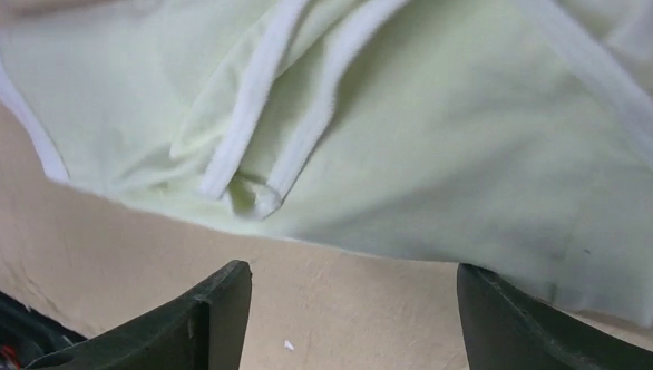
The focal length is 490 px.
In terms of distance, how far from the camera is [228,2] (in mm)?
129

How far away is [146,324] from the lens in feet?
0.31

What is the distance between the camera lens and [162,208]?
0.20 m

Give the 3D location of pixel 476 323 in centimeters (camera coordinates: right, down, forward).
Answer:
(3.9, 3.6, 12.1)

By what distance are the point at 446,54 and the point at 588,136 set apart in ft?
0.12

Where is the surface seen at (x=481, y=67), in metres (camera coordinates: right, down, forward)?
(0.036, -0.027, 0.112)

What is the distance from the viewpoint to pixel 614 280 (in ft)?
0.39

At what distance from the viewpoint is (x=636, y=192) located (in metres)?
0.11

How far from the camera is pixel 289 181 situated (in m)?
0.16

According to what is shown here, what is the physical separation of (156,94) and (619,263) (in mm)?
142

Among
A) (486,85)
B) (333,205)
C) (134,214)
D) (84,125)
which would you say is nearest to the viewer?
(486,85)

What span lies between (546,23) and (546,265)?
0.06 m

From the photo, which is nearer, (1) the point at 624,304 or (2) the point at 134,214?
(1) the point at 624,304

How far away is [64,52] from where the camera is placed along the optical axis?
17.2 cm

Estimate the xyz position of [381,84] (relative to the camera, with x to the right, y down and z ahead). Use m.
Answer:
(0.015, -0.026, 0.129)

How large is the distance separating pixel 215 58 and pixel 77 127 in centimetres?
8.3

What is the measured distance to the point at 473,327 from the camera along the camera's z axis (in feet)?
0.41

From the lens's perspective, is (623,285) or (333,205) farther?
(333,205)

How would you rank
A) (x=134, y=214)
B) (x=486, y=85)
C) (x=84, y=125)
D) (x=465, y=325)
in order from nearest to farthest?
(x=486, y=85) → (x=465, y=325) → (x=84, y=125) → (x=134, y=214)

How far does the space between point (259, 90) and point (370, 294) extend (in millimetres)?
86

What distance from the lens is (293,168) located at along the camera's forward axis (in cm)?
15.6

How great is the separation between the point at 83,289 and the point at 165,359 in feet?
0.88
